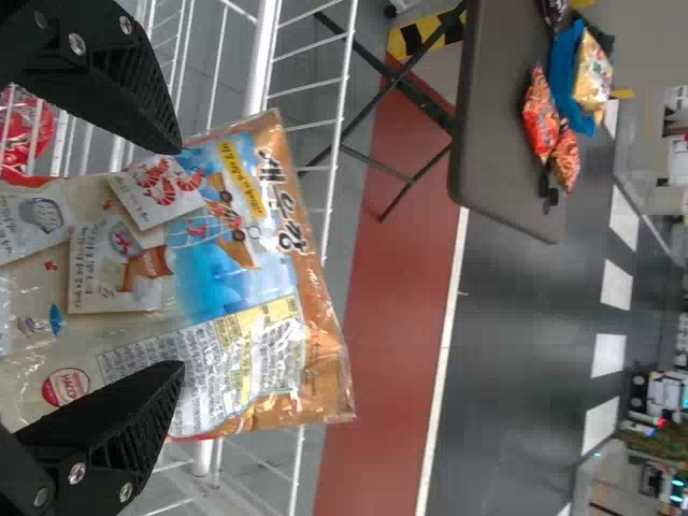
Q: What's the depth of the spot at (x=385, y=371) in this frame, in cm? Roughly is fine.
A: Depth: 206 cm.
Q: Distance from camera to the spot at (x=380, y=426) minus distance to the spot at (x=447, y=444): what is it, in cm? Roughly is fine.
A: I'd say -53 cm.
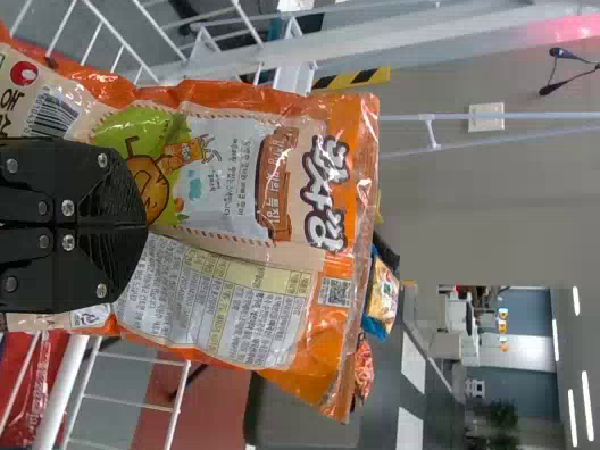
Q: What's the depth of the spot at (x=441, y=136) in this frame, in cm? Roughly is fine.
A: Depth: 158 cm.
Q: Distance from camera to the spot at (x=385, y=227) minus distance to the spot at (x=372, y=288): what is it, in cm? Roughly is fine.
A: I'd say 36 cm.
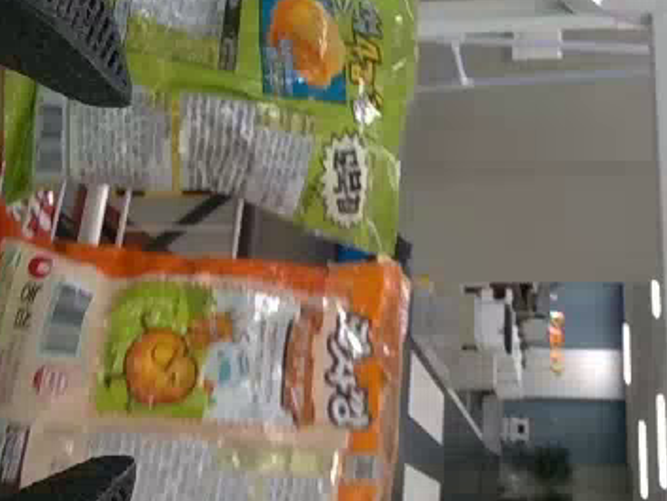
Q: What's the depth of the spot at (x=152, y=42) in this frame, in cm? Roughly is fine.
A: Depth: 41 cm.
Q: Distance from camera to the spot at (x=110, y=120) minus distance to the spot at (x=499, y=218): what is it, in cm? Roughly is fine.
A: I'd say -152 cm.
